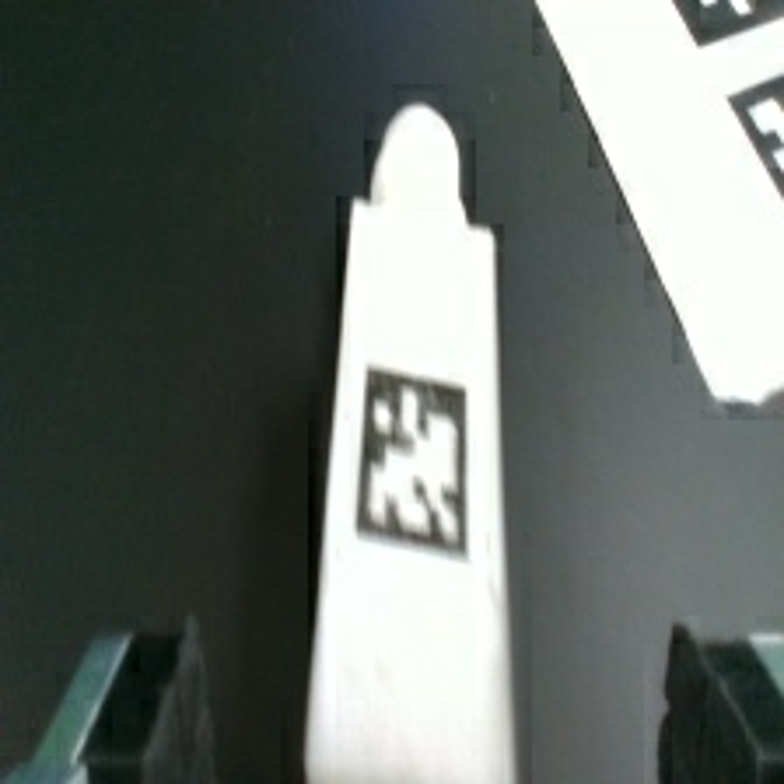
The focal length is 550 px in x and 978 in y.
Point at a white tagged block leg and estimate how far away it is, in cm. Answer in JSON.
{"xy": [411, 680], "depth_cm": 8.8}
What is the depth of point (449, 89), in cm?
18.2
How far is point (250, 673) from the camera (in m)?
0.116
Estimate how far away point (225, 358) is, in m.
0.140
